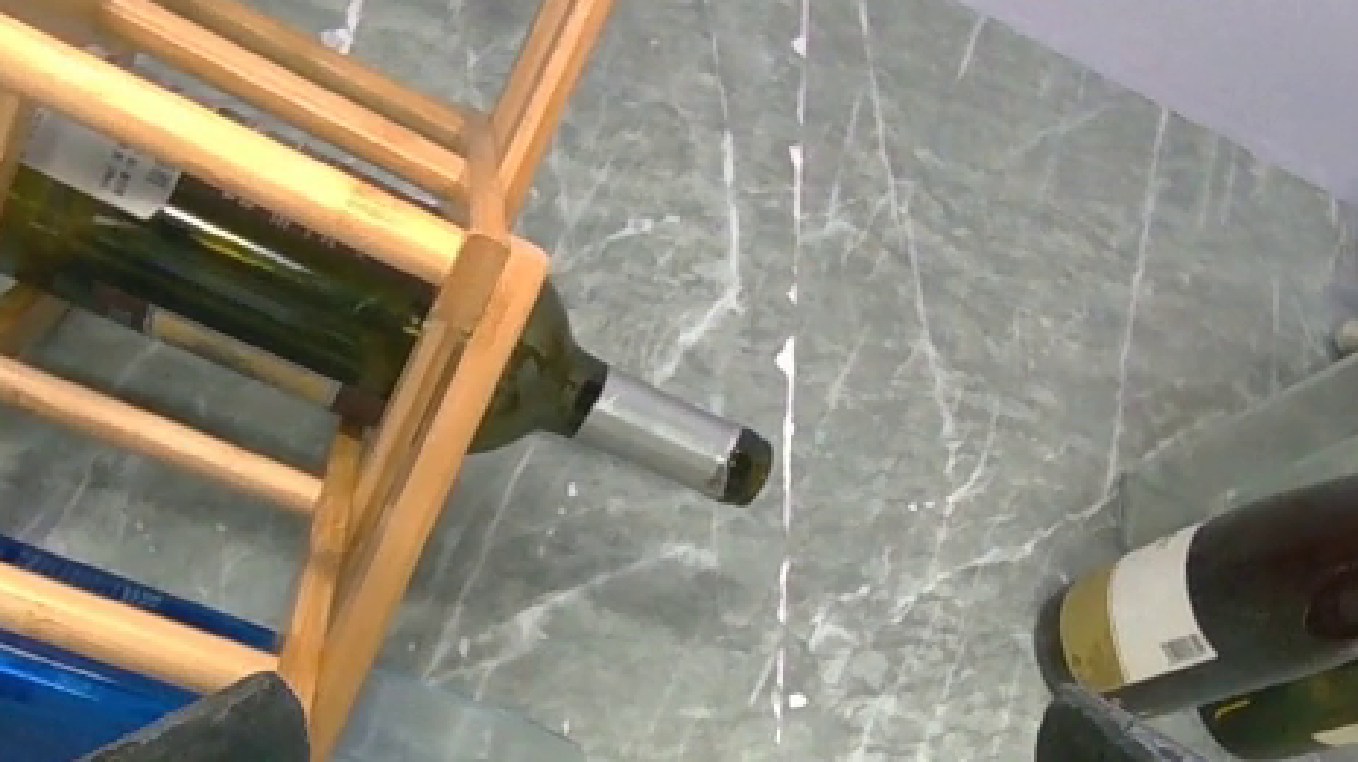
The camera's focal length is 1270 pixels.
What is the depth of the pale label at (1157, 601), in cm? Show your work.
Actual size ~ 5.7 cm
Edges: (1149, 544), (1167, 671)
Apparent size = sqrt((1167 - 1149)**2 + (671 - 544)**2) = 128 px
Depth = focal length * actual size / apparent size = 1270 * 5.7 / 128 = 56.6 cm
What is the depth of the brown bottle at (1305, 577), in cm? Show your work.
Actual size ~ 7.2 cm
Edges: (1277, 493), (1335, 665)
Apparent size = sqrt((1335 - 1277)**2 + (665 - 493)**2) = 182 px
Depth = focal length * actual size / apparent size = 1270 * 7.2 / 182 = 50.2 cm
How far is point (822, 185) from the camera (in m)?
0.641
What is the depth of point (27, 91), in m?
0.229
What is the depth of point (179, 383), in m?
0.450
